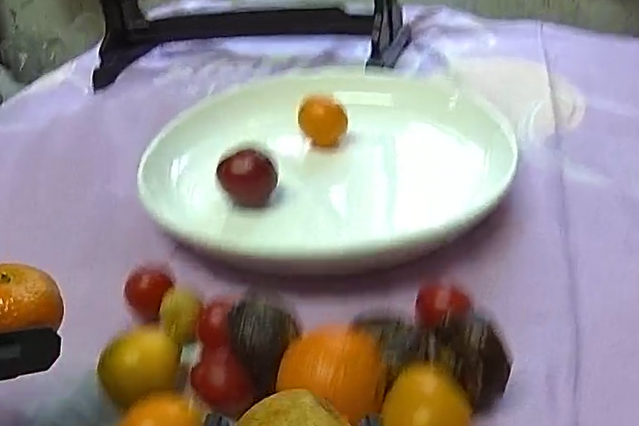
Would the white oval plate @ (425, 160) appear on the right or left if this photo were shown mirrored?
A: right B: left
B

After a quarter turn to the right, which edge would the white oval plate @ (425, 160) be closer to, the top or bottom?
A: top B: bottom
B

